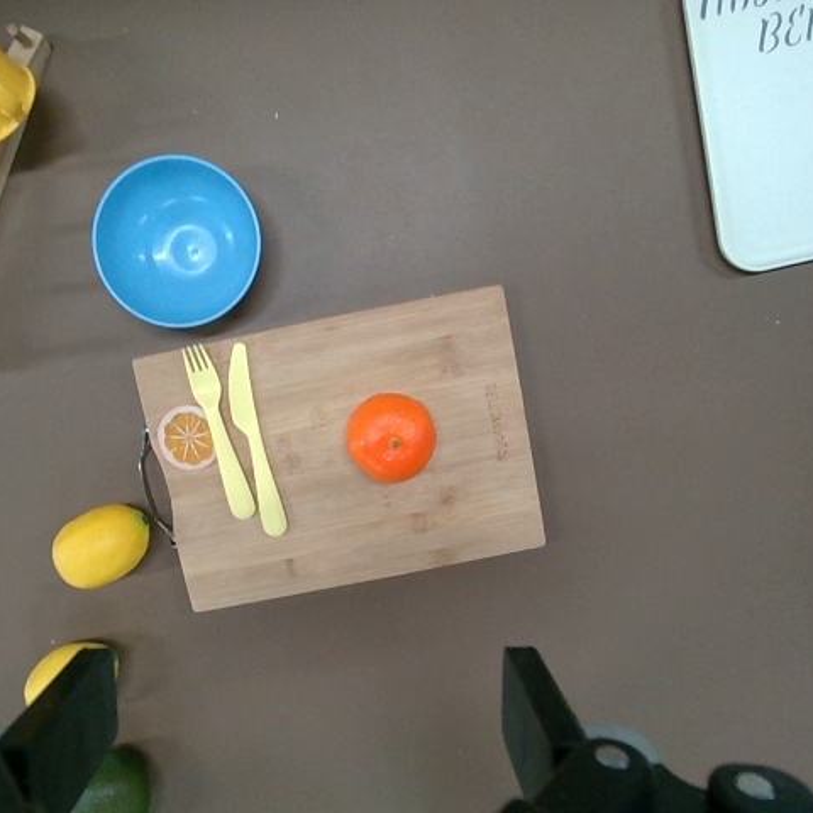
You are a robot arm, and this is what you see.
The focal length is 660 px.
Determine if the wooden cutting board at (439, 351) is positioned left of the end effector. No.
If I wanted my jaws lined up with the fruit at (390, 427), how far would I slide sideways in metres? 0.040 m right.
How much lateral travel brings the tool tip in line with the orange at (183, 427) in metres? 0.139 m left.
In the wrist camera, up or down from the end effector centerline, how far is the wooden cutting board in metres? 0.080 m up.
